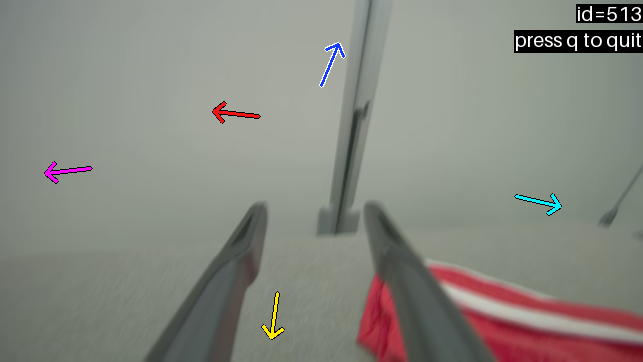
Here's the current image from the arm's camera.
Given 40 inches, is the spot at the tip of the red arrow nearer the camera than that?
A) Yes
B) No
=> A) Yes
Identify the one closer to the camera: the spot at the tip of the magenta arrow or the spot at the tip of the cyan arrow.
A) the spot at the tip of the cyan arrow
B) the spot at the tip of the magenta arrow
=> B) the spot at the tip of the magenta arrow
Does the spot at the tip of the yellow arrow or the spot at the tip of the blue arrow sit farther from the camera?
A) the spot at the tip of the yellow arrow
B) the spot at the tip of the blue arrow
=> B) the spot at the tip of the blue arrow
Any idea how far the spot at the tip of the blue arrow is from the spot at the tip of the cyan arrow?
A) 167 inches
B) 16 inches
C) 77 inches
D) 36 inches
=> D) 36 inches
